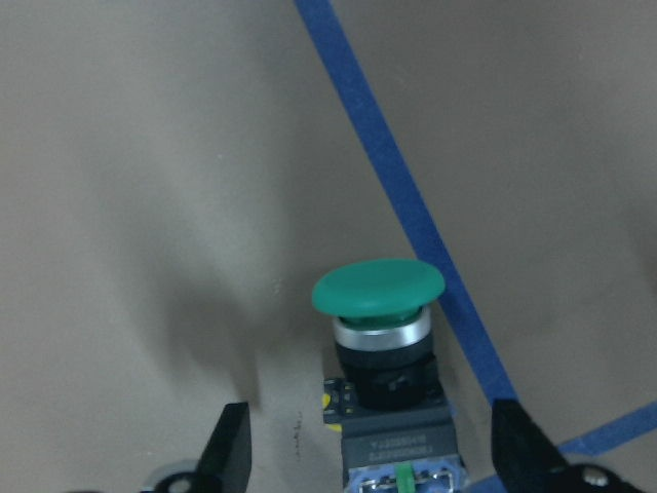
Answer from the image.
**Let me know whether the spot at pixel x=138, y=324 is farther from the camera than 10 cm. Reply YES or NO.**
YES

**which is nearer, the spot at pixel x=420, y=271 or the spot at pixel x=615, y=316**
The spot at pixel x=420, y=271

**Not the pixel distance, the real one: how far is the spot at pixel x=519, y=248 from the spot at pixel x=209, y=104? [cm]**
11.2 cm

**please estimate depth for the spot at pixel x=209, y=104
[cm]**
15.3 cm

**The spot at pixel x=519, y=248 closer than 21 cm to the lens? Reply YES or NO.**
YES

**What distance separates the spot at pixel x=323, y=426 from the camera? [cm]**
16.9 cm

